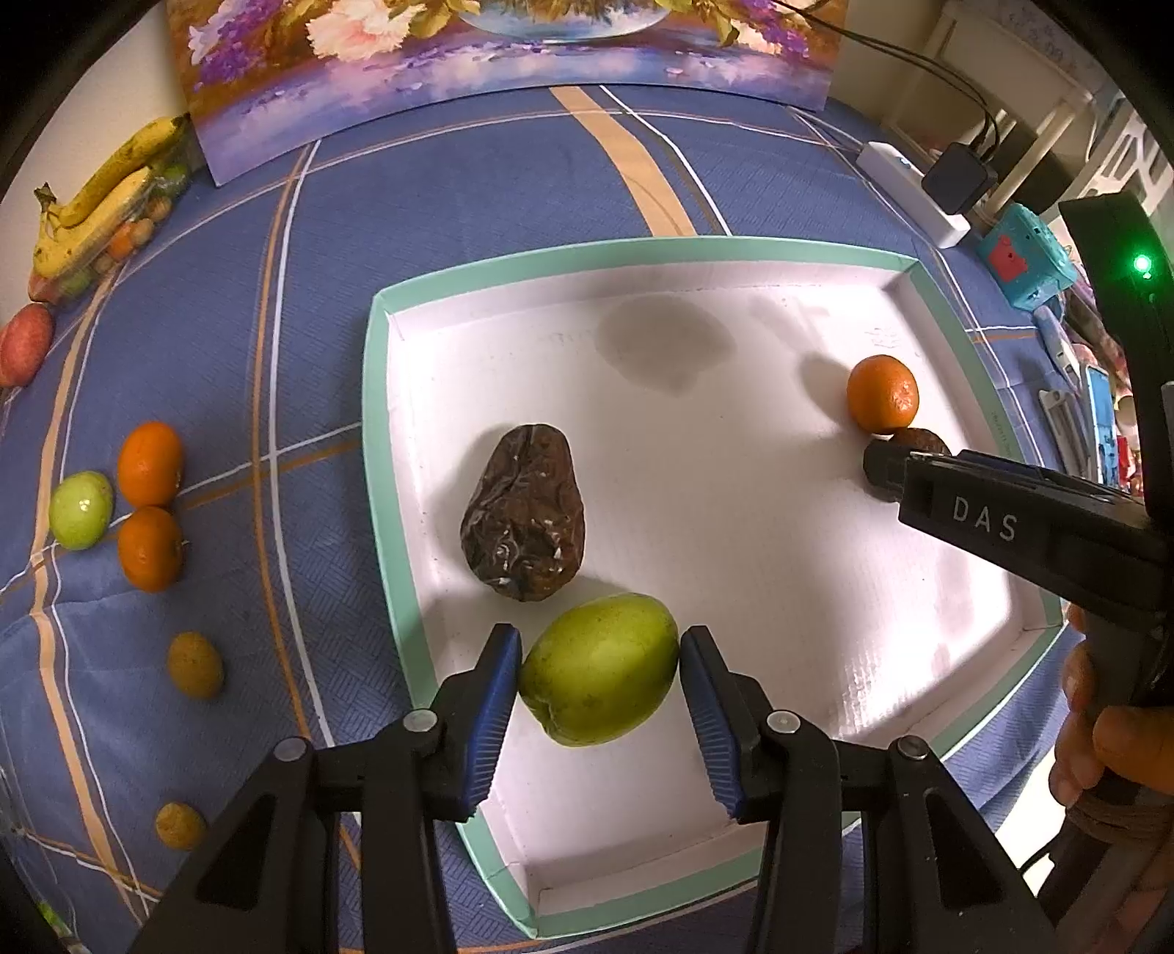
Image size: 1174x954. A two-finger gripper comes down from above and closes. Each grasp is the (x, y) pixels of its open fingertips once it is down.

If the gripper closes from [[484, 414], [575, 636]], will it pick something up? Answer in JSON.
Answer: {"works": true}

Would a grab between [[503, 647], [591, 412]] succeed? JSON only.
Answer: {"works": true}

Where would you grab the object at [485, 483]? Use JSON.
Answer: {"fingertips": [[435, 514], [613, 522]]}

